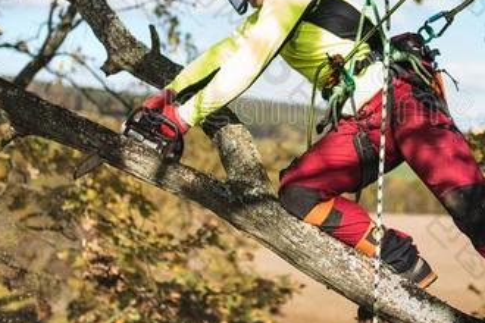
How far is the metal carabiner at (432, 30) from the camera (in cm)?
331.6
